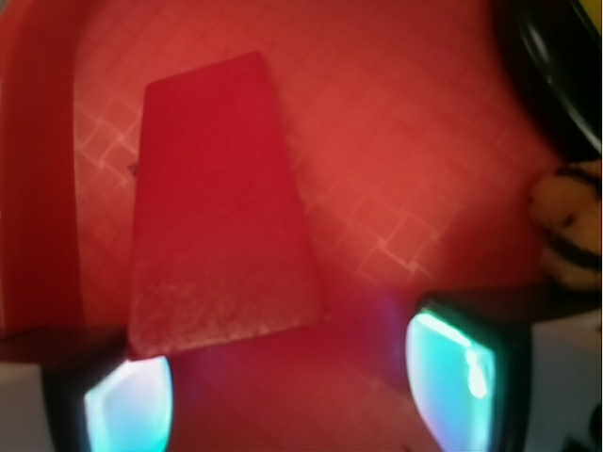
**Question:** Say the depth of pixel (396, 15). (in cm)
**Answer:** 8.7 centimeters

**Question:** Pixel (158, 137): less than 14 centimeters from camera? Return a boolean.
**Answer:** True

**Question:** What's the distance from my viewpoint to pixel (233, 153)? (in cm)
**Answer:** 7.3 centimeters

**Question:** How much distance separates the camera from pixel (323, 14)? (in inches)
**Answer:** 3.5 inches

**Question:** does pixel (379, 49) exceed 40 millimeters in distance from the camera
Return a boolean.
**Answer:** True

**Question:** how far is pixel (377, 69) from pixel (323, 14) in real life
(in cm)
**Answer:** 2.3 centimeters

